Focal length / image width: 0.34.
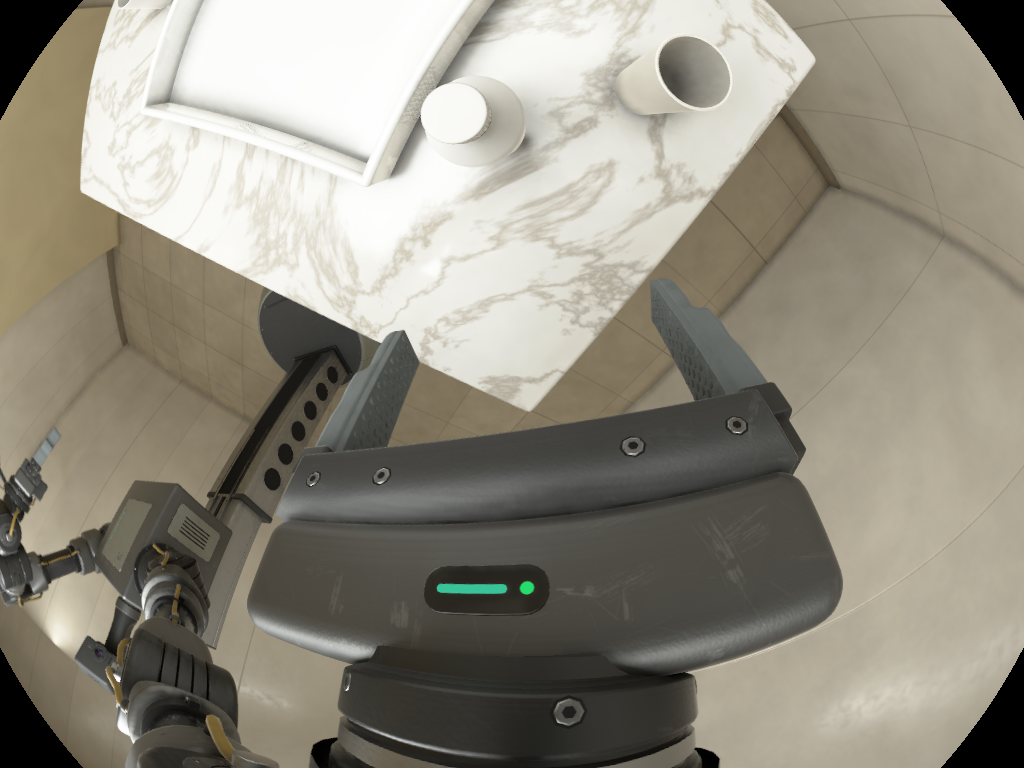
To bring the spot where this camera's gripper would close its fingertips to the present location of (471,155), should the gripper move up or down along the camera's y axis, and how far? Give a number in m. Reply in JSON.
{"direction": "up", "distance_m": 0.111}

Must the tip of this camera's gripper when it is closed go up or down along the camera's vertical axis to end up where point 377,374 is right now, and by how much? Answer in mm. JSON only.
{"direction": "down", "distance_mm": 24}

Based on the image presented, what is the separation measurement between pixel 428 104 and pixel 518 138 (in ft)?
0.259

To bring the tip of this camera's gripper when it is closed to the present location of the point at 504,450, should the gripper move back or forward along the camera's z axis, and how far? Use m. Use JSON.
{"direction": "back", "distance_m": 0.084}

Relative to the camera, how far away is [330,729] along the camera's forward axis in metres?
0.911

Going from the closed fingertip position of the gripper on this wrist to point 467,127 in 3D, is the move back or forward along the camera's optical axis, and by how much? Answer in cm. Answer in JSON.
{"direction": "back", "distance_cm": 2.1}

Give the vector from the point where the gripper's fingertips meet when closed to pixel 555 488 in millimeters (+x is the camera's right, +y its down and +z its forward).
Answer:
(1, 45, -94)

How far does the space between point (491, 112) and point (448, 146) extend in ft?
0.138

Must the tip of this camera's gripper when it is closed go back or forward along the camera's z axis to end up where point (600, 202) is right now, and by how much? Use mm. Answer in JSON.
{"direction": "forward", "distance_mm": 173}

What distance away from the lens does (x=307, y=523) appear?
0.204ft

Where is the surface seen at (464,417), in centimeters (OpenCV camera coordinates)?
(-23.4, 16.5, 169.5)

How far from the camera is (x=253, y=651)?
3.265 ft

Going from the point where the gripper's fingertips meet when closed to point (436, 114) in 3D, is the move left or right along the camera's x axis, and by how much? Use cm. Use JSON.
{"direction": "left", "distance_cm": 4.1}

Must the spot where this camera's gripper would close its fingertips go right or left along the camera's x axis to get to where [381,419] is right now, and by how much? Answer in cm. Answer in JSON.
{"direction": "left", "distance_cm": 5.5}

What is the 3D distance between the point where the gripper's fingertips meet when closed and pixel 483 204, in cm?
24.5

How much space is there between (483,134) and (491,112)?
0.020 meters

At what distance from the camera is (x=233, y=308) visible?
1.304m

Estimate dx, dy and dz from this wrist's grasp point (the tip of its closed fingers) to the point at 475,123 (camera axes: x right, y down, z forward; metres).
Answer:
(-0.023, -0.092, -0.023)

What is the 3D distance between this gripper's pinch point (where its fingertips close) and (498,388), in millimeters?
343

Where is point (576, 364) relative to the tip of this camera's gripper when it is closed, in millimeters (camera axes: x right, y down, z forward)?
(270, -56, 1316)
